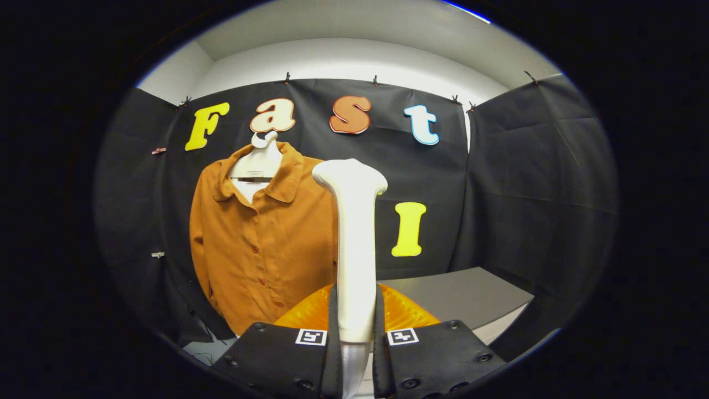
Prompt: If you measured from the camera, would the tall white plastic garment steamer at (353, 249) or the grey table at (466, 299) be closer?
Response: The tall white plastic garment steamer.

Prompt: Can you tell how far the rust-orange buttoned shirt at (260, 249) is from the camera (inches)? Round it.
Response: About 14 inches.

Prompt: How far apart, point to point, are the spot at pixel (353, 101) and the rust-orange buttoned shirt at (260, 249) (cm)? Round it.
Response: About 87 centimeters.

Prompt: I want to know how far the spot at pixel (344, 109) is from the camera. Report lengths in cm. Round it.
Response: About 78 centimeters.

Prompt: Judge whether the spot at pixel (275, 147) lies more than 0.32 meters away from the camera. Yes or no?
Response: Yes.

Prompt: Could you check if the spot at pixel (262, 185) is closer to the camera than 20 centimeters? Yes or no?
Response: No.

